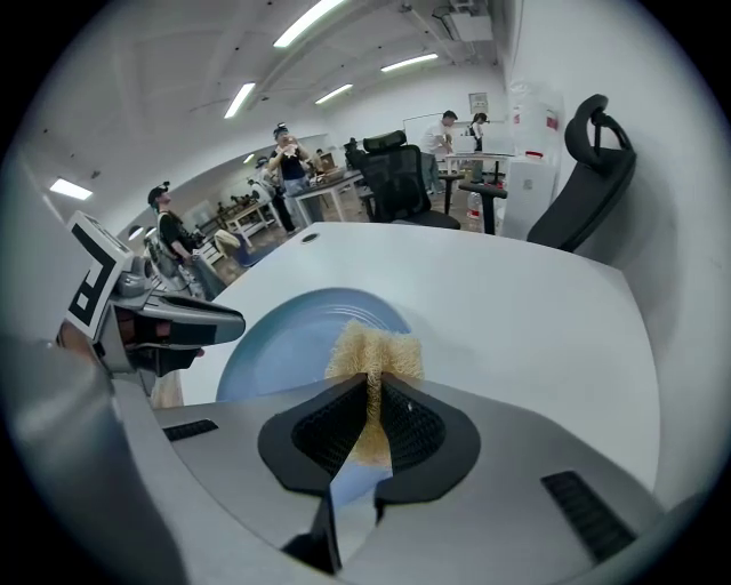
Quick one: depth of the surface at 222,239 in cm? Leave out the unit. 121.6
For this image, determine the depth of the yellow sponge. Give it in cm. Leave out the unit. 12.7
